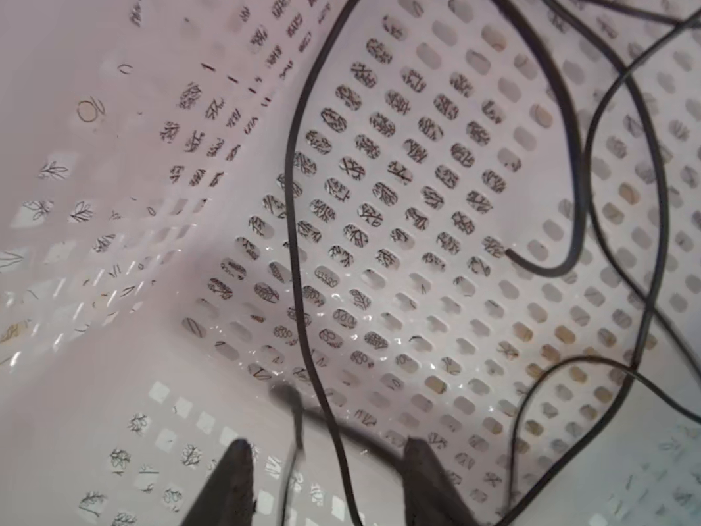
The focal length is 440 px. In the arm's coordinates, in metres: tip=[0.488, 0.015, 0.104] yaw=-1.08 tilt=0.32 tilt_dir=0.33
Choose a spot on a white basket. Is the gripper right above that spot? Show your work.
White basket: pixel (140, 30)
Where the gripper would land: (313, 312)
Offset right in the image: about -0.033 m
Offset up in the image: about 0.082 m
Image right, in the arm's axes = (cos(yaw), sin(yaw)) = (cos(-1.08), sin(-1.08)) = (0.471, -0.882)
Image up, in the arm's axes = (-sin(yaw), cos(yaw)) = (0.882, 0.471)
Move = offset right * image right + offset up * image up = -0.033 * (0.471, -0.882) + 0.082 * (0.882, 0.471) = (0.057, 0.068) m
Goal = tip + move = (0.488, 0.015) + (0.057, 0.068) = (0.545, 0.083) m
Distance to move = sqrt(0.057^2 + 0.068^2) = 0.089 m
Lined up (within 0.02 m)? 0.089 >= 0.02, so no
